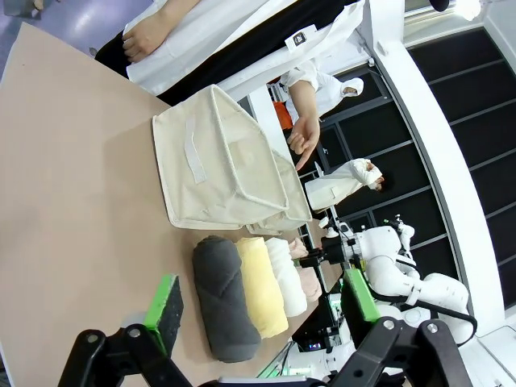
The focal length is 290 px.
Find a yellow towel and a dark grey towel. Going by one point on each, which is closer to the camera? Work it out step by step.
Yellow towel: at (264, 300), depth ≈ 56.8 cm
Dark grey towel: at (234, 338), depth ≈ 41.1 cm
Depths: 41.1 < 56.8
Closer: dark grey towel
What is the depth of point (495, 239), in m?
3.06
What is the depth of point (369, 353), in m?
0.08
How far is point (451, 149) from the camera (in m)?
3.42
